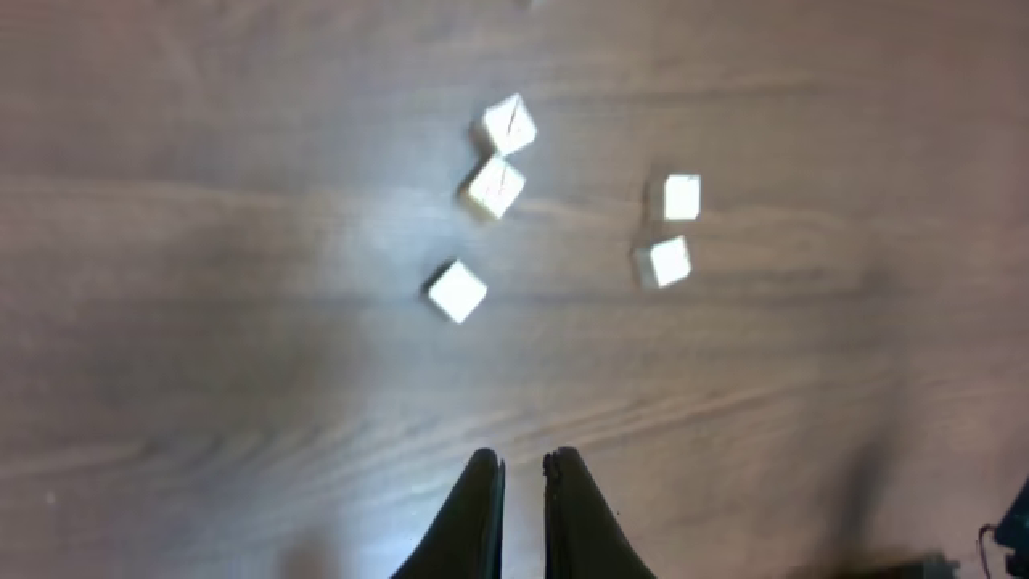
Camera-to-block at (459,288) range? Roughly is fine. Spell it out.
thirty-five centimetres
Before I do anything, I need to know how wide the block at (459,288) is. Roughly is fine. Spell it out.
three centimetres
